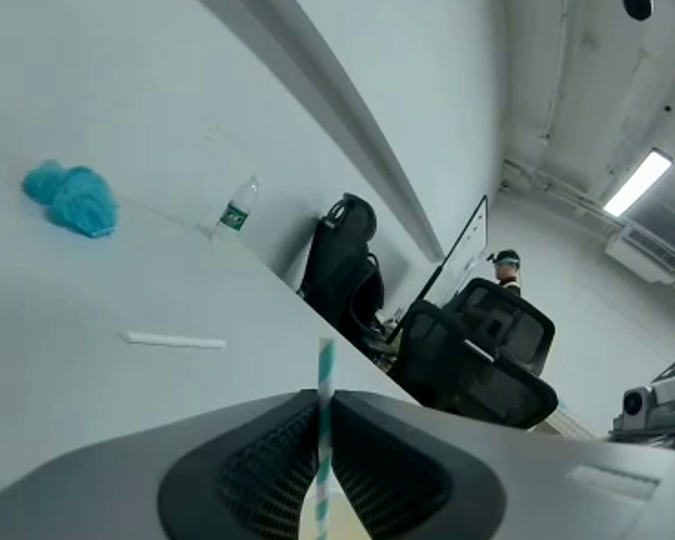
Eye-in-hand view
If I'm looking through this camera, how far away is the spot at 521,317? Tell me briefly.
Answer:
I'd estimate 0.68 meters.
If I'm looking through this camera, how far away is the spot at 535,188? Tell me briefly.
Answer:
I'd estimate 3.48 meters.
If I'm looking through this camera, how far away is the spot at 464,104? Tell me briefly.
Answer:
I'd estimate 1.73 meters.
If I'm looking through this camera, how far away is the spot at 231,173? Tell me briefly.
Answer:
I'd estimate 0.94 meters.
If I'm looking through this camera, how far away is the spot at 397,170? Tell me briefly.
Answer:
I'd estimate 1.60 meters.
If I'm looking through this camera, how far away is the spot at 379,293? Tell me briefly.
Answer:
I'd estimate 1.32 meters.
